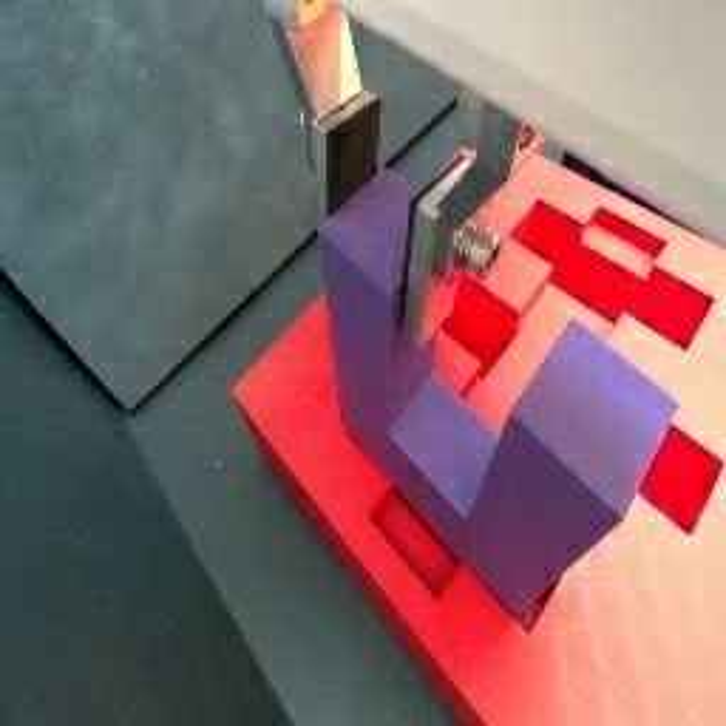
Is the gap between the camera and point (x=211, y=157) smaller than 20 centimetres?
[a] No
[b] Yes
[a]
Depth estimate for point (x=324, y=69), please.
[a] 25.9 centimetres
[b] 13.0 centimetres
[b]
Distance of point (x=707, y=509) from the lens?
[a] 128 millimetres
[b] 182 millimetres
[b]
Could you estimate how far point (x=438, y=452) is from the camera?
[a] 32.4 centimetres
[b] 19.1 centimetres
[b]
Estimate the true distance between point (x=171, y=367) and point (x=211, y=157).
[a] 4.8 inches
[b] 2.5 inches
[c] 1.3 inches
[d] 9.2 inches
[a]
